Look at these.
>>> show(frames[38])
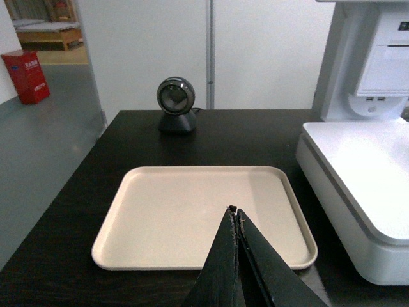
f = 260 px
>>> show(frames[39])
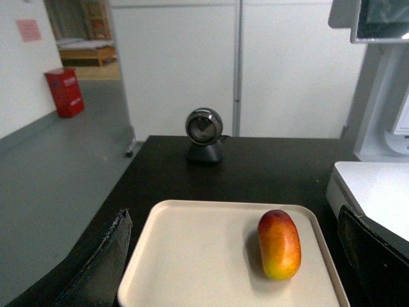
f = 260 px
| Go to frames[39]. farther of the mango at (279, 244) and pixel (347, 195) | pixel (347, 195) |
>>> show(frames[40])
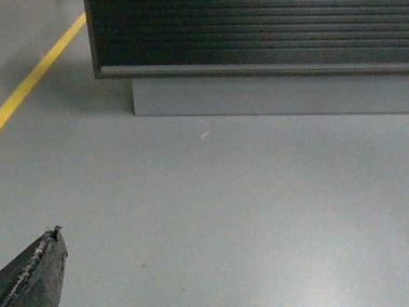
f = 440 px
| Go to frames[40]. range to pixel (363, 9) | 1.119 m |
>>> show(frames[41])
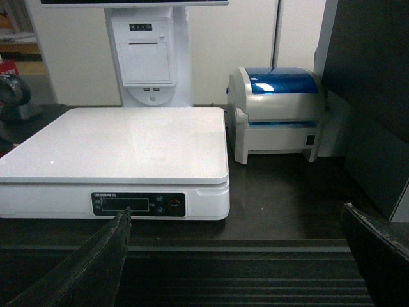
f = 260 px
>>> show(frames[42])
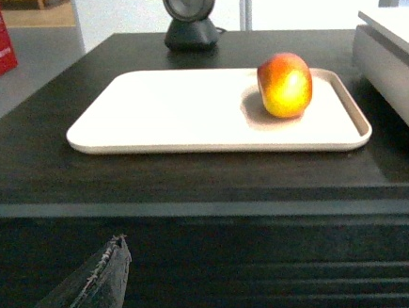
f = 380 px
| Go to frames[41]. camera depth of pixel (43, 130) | 0.487 m |
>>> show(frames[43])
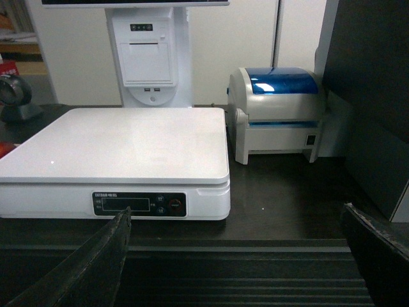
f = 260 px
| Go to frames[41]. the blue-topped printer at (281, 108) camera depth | 0.477 m |
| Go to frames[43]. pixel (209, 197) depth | 0.363 m |
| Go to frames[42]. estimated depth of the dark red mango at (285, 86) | 0.389 m |
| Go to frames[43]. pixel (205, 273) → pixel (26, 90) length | 0.732 m |
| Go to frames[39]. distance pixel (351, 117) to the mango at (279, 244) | 0.377 m |
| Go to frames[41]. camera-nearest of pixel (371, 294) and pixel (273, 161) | pixel (371, 294) |
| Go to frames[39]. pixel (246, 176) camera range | 0.594 m |
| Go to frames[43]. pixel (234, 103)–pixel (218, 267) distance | 0.314 m |
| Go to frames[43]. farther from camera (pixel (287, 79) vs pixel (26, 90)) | pixel (26, 90) |
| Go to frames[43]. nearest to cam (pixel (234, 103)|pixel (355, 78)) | pixel (355, 78) |
